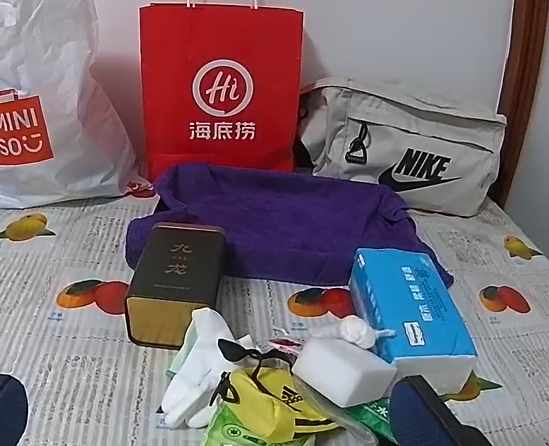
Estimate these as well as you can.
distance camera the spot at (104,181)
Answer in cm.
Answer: approximately 57.3 centimeters
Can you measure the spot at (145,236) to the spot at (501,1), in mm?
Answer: approximately 821 millimeters
